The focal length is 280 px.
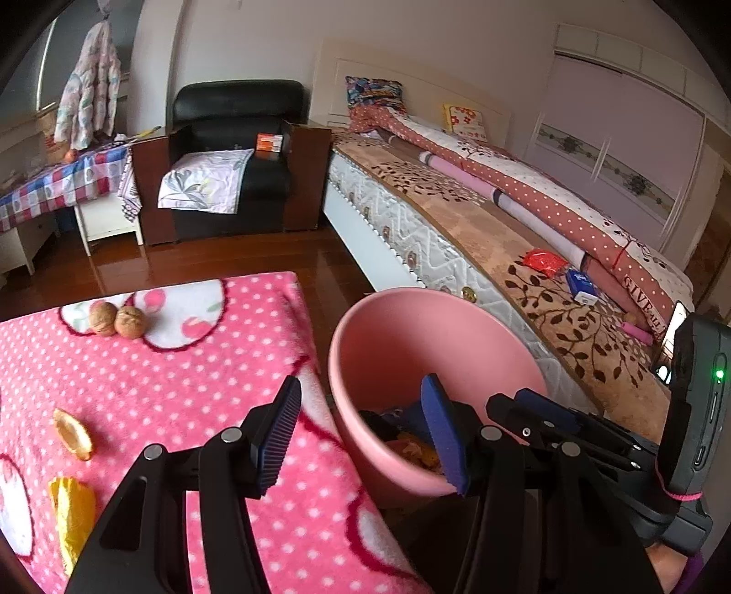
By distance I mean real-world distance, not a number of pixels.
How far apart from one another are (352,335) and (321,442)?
105 millimetres

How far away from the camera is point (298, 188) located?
1.197 metres

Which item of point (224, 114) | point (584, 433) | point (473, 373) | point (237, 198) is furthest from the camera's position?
point (224, 114)

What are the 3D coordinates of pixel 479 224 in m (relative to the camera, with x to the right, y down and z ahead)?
(0.269, -0.198, 0.595)

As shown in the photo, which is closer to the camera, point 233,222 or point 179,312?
point 179,312

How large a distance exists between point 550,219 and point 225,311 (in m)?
0.710

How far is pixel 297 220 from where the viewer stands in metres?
1.310

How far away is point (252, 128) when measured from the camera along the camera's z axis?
1.236m

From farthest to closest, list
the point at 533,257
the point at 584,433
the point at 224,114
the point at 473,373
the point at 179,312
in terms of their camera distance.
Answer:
the point at 224,114 → the point at 533,257 → the point at 473,373 → the point at 179,312 → the point at 584,433

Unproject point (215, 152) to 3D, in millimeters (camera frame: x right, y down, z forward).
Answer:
(-731, -779, 1098)

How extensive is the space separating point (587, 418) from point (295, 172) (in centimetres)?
129.6

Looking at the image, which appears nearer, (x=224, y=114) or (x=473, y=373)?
(x=473, y=373)

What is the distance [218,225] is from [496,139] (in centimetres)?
233.0

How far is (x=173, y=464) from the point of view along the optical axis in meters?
0.062

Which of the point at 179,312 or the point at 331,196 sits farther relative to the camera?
the point at 331,196

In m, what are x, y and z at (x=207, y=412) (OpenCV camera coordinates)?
(-0.127, 0.084, 0.193)

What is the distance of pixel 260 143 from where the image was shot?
1.239 meters

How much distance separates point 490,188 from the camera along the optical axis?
29.36 inches

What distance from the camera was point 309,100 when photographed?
138.6 centimetres

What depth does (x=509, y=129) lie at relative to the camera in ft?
6.443

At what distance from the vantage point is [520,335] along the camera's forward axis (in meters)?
0.467

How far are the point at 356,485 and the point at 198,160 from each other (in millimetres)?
1391

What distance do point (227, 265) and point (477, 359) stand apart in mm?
1078
